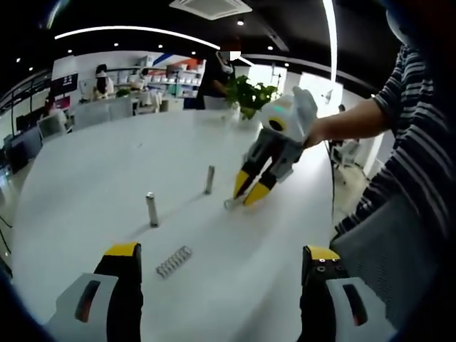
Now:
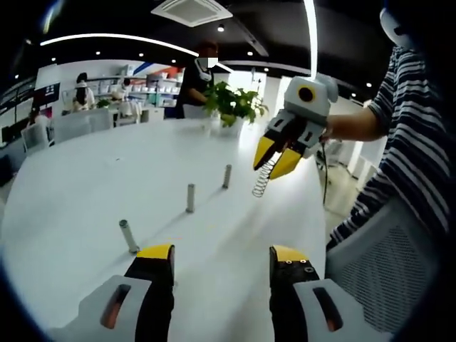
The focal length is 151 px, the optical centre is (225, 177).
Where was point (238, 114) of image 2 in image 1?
[257, 108]
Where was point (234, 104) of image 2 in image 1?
[254, 98]
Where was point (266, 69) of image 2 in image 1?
[286, 64]
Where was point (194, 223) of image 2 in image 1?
[211, 203]
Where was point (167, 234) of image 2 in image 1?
[185, 210]
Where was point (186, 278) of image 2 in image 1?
[199, 250]
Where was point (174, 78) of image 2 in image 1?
[194, 69]
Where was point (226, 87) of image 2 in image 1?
[247, 81]
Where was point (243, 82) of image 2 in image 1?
[263, 76]
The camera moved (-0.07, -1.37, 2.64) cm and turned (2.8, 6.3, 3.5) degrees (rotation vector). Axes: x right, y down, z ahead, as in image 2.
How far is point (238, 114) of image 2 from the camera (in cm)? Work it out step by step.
In image 1: (257, 108)
Lens distortion: too large to triangulate
Depth ~ 79.0 cm
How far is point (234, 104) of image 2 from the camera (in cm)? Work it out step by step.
In image 1: (254, 98)
Lens distortion: too large to triangulate
Depth ~ 77.8 cm
